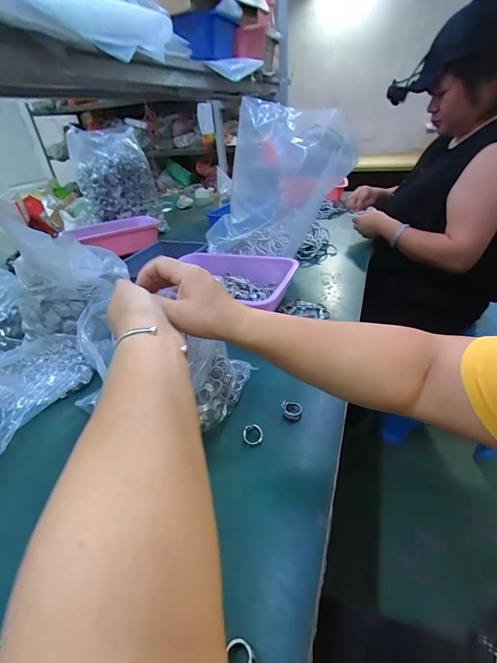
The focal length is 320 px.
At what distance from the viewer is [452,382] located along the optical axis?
0.897ft

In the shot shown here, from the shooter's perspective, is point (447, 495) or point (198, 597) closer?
point (198, 597)

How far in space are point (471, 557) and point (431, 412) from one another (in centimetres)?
101.1

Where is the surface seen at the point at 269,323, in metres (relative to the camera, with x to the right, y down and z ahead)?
(0.021, -0.008, 0.314)

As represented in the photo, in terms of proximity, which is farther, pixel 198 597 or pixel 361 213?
pixel 361 213

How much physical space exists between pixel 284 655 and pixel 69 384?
44.9 centimetres

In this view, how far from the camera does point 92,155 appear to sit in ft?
3.583

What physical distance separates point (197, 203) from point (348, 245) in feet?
3.096

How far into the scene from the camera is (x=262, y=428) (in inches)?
16.97

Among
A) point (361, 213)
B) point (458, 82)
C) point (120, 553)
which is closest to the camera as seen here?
point (120, 553)

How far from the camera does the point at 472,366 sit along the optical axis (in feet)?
0.803

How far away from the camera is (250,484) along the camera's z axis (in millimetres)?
373

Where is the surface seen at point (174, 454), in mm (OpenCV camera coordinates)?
(-38, 62, 160)

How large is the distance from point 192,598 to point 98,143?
1.254m

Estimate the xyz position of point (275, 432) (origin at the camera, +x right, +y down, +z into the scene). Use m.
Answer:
(0.037, 0.136, 0.425)

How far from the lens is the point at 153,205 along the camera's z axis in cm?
121.9

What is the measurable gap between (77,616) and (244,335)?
24.0cm

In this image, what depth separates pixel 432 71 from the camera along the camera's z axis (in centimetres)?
60.9

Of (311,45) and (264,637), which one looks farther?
(311,45)

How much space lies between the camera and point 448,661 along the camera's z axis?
314 millimetres

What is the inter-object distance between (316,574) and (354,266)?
697mm

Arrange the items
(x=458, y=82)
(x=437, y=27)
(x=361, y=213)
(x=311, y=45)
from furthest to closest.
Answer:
(x=311, y=45), (x=437, y=27), (x=361, y=213), (x=458, y=82)

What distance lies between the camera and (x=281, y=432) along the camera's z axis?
1.399 ft
